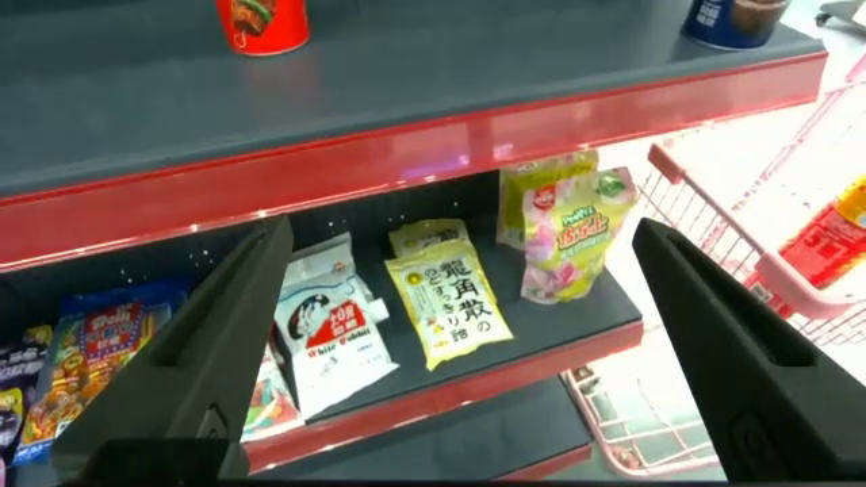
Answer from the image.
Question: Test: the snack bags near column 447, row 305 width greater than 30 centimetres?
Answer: nope

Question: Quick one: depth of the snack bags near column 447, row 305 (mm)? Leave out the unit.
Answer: 644

